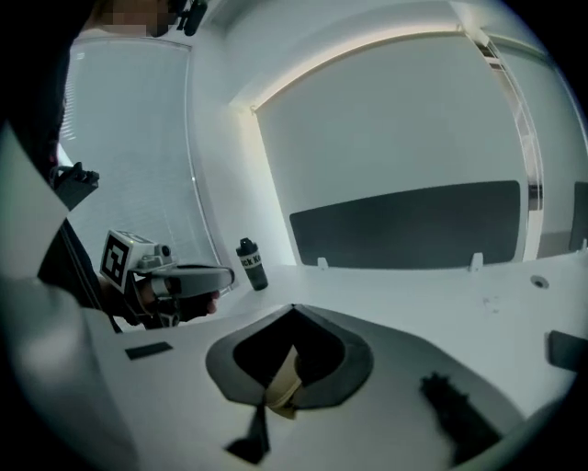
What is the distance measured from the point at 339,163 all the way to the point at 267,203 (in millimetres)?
433

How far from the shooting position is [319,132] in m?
0.539

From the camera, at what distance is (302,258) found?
1.971ft

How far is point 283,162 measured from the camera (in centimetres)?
69.7

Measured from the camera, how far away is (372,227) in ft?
1.287

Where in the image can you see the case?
(285,381)

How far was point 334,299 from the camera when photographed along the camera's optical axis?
1.218 feet

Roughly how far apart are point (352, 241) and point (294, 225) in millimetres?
237

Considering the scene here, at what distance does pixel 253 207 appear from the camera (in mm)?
705

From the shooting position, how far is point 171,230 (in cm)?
44.2

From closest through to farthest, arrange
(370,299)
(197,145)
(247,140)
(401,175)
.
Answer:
(370,299) → (401,175) → (197,145) → (247,140)

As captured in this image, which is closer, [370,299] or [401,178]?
[370,299]

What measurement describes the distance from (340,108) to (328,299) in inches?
28.97

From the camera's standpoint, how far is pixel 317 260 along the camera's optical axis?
1.832ft

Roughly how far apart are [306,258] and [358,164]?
448 mm

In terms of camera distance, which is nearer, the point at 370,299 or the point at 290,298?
the point at 370,299

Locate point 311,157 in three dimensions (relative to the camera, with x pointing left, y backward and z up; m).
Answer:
(-0.076, -0.602, 0.362)

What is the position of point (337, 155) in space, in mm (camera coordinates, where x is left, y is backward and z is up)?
(-179, -533, 341)
